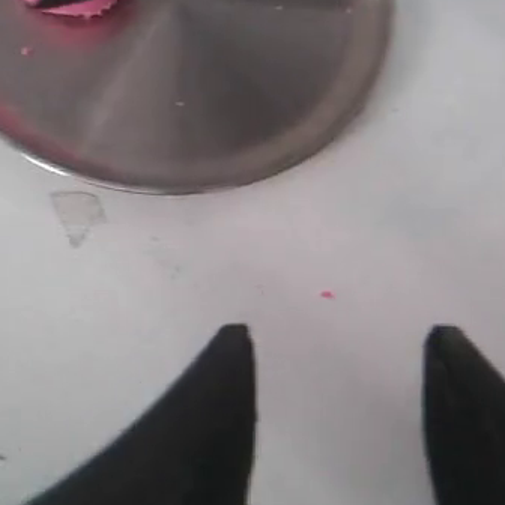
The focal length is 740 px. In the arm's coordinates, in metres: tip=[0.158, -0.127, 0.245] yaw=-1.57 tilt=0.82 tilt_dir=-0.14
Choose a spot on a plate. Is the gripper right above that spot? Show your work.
Plate: pixel (230, 81)
Spot straight below the gripper: (255, 482)
Offset right in the image ≈ -0.024 m
Offset up in the image ≈ 0.209 m
Image right, in the arm's axes = (cos(yaw), sin(yaw)) = (cos(-1.57), sin(-1.57)) = (0.001, -1.000)
Image up, in the arm's axes = (-sin(yaw), cos(yaw)) = (1.000, 0.001)
Move = offset right · image right + offset up · image up = -0.024 · (0.001, -1.000) + 0.209 · (1.000, 0.001) = (0.209, 0.024) m
Target = tip + move = (0.158, -0.127) + (0.209, 0.024) = (0.367, -0.103) m
Distance to move = √(0.209² + 0.024²) = 0.210 m
Lined up (within 0.02 m)? 0.210 ≥ 0.02, so no
